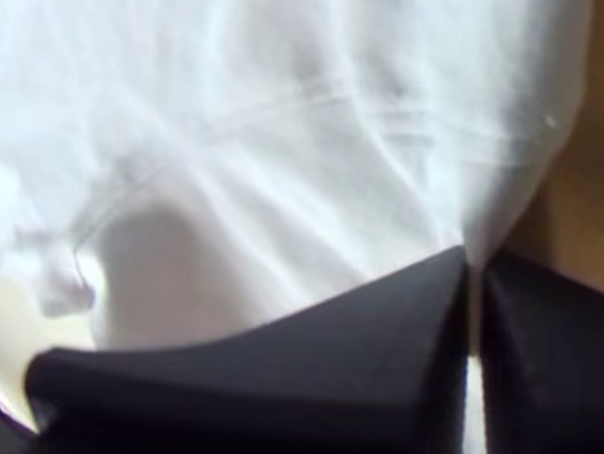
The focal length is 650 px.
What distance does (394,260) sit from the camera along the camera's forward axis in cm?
14.5

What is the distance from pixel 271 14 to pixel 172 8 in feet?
0.113

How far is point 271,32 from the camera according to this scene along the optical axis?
0.440 ft

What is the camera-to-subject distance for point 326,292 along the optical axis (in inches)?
6.43

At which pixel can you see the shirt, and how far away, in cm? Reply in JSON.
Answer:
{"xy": [332, 40], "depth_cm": 12.4}

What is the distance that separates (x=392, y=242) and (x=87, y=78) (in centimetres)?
10.8

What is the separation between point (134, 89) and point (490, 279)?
0.396ft

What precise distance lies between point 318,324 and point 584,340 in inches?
1.07

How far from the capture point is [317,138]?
139 millimetres

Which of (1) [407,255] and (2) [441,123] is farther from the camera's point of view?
(1) [407,255]

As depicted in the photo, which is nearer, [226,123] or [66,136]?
[226,123]

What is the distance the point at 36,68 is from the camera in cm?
20.7

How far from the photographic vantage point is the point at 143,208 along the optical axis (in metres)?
0.190

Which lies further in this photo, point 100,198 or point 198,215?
point 100,198

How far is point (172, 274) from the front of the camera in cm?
19.5

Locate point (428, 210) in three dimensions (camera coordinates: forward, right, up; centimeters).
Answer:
(13.0, 2.6, 0.3)

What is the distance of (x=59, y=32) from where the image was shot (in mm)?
189

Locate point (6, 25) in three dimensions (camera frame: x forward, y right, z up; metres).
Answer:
(0.210, -0.111, 0.065)
